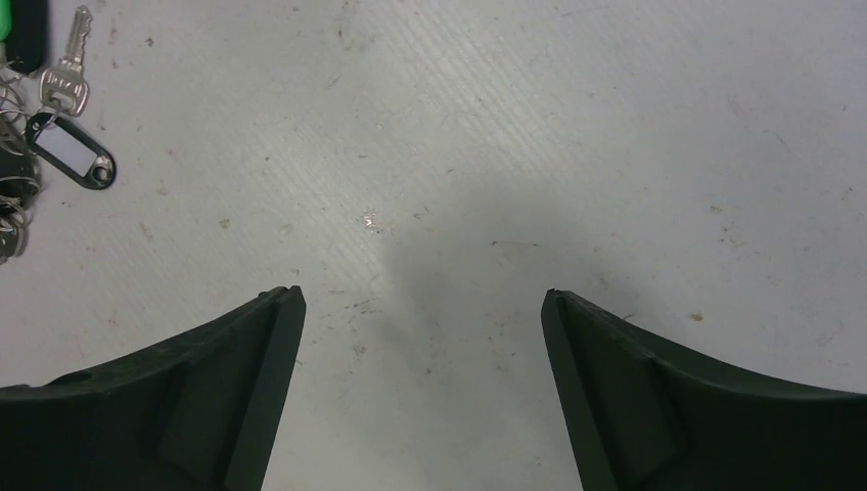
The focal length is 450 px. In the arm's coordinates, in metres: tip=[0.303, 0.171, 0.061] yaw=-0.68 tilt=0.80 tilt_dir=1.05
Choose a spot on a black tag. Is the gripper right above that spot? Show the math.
Black tag: at (61, 143)
Where the gripper would land: (443, 274)
Gap right in the image: about -0.197 m
Gap up in the image: about 0.063 m
Image right, in the arm's axes = (cos(yaw), sin(yaw)) = (cos(-0.68), sin(-0.68)) = (0.778, -0.629)
Image up, in the arm's axes = (-sin(yaw), cos(yaw)) = (0.629, 0.778)
Move = gap right * image right + gap up * image up = -0.197 * (0.778, -0.629) + 0.063 * (0.629, 0.778) = (-0.114, 0.173) m
Goal = tip + move = (0.303, 0.171) + (-0.114, 0.173) = (0.189, 0.344) m
Length of the move = sqrt((-0.114)^2 + 0.173^2) = 0.207 m
Lined up (within 0.02 m)? 0.207 >= 0.02, so no
